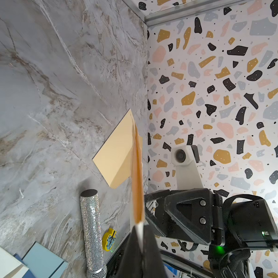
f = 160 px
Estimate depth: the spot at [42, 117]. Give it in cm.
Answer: 27.3cm.
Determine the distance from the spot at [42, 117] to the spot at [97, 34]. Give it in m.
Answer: 0.225m.
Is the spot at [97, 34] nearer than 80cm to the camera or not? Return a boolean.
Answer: True
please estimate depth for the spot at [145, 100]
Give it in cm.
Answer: 61.7cm.
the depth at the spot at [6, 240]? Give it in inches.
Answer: 9.4in.
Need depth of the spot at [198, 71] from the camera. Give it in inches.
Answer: 23.1in.
